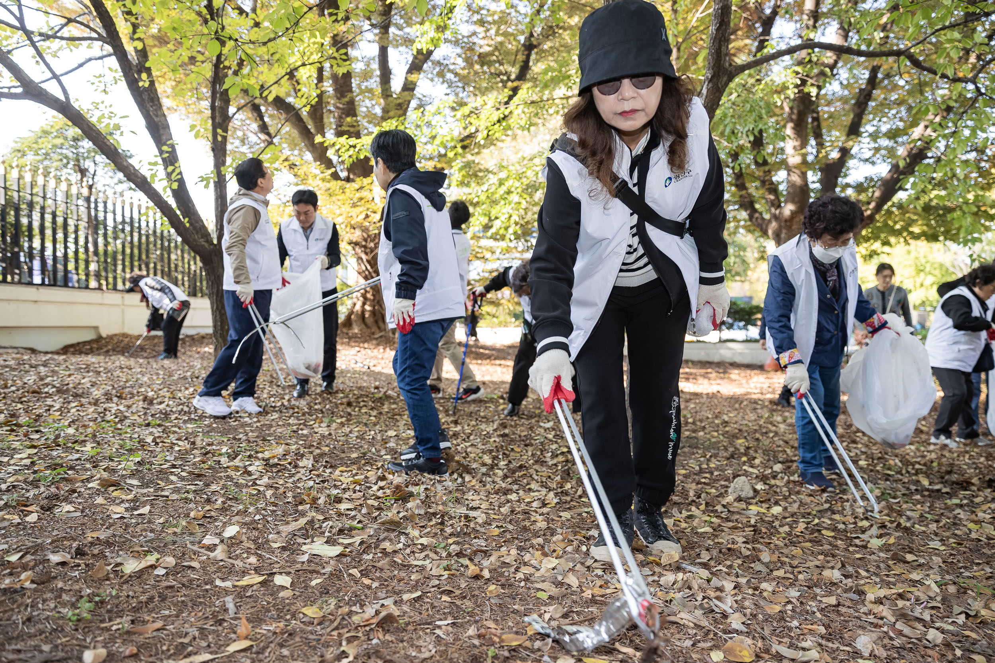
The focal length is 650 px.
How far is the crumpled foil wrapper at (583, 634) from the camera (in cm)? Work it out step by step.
Endpoints: (524, 621), (625, 600)
Actual span: about 32.4 cm
Span in the image = sqrt((625 - 524)^2 + (621 - 600)^2) = 103 px
Depth = focal length * actual span / span in the image = 650 * 32.4 / 103 = 204.5 cm
